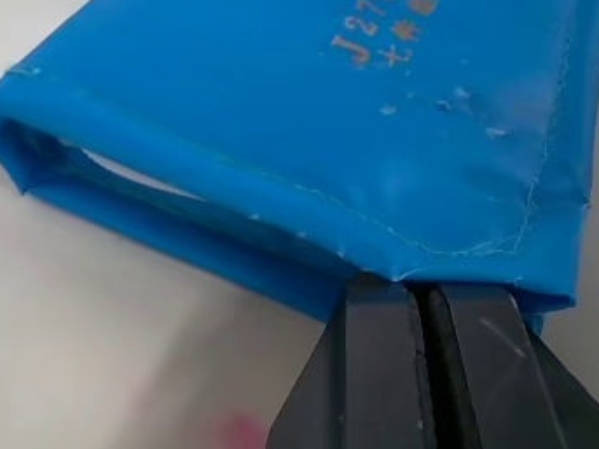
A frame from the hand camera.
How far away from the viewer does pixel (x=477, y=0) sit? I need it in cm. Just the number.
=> 12.8
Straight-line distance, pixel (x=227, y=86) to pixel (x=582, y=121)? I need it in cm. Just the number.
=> 6.0
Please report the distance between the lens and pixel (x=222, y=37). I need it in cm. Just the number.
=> 11.0
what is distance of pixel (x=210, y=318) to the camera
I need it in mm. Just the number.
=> 109
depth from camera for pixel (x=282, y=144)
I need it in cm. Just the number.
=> 9.7
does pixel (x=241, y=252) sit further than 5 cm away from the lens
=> yes
